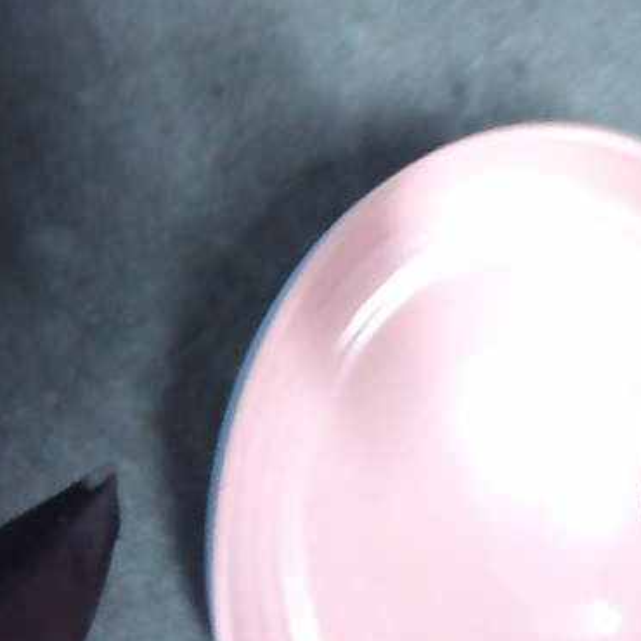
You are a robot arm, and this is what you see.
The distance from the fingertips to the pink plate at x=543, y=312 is 12.2 centimeters.
